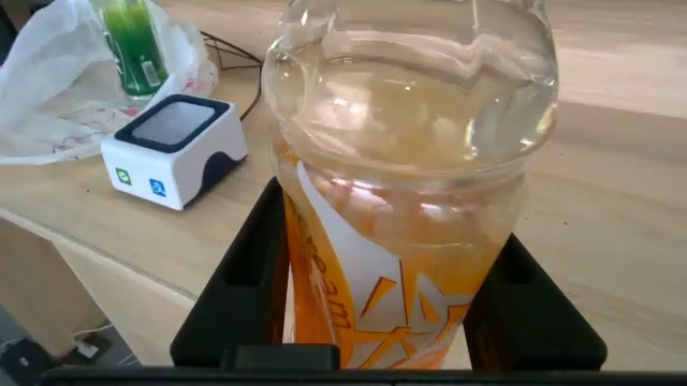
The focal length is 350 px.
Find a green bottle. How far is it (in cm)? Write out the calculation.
Location: (130, 36)
Endpoints: (111, 51), (154, 35)
Span in the image = √((154 - 111)² + (51 - 35)²) = 46 px
Real span ≈ 6.3 cm
Depth = focal length · real span / span in the image = 350 · 6.3 / 46 = 47.9 cm
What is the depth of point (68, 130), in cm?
47.2
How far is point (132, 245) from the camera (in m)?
0.318
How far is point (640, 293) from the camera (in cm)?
27.2
